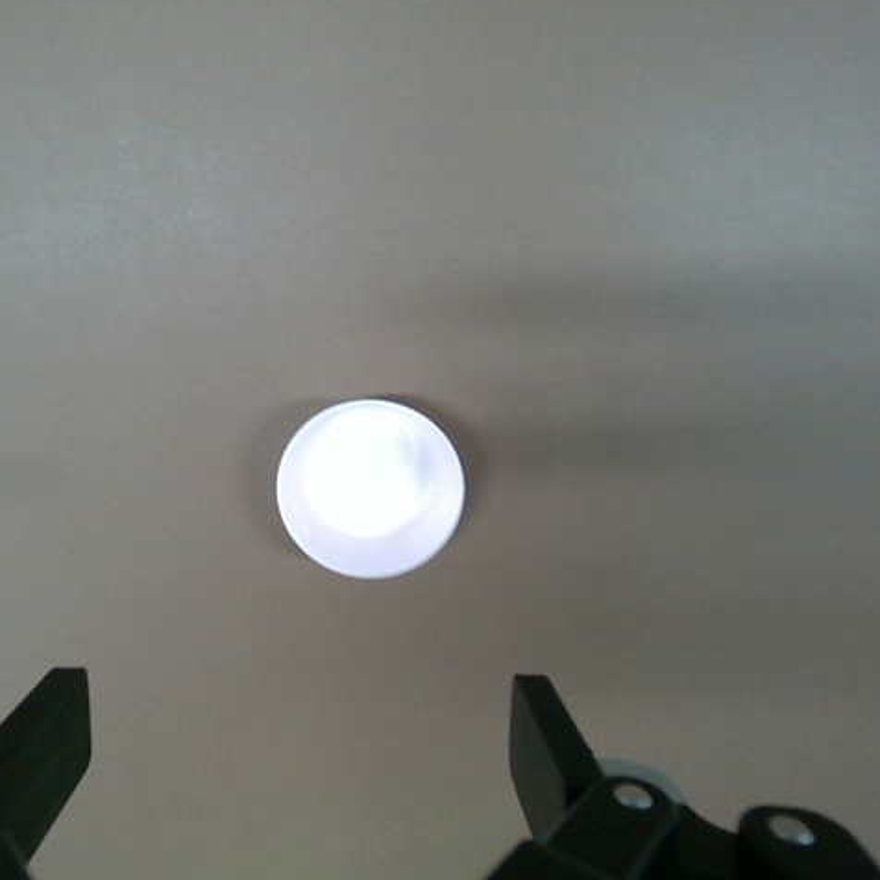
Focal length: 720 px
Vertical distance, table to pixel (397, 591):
0.0 centimetres.
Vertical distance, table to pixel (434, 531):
2.6 centimetres.
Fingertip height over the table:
33.4 centimetres.
